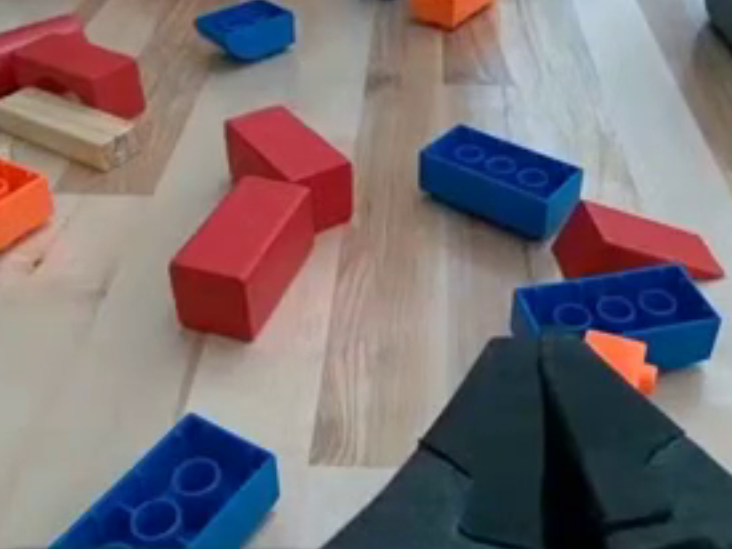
Sorting the image centre and the red block @ (240,259) by x descending, which comes first, the centre or the object? Answer: the centre
If this photo were printed and then turned round through a half circle, which side would the red block @ (240,259) be on, left or right? Answer: right
If the screen darkens row by row starting at the top, which of the blue block @ (187,505) or the red block @ (240,259) goes dark first? Answer: the red block
